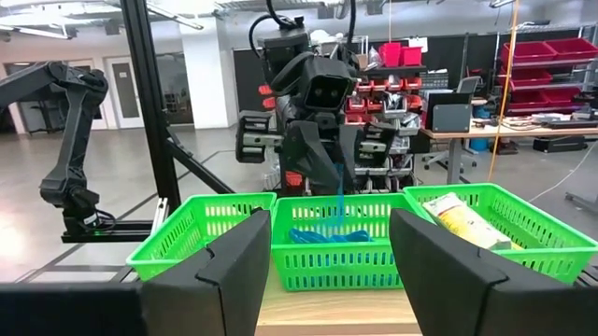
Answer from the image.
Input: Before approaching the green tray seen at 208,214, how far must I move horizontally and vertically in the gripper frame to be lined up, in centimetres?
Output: 12.8 centimeters left, 13.3 centimeters down
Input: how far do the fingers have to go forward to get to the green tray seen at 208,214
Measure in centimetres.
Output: 24.4 centimeters
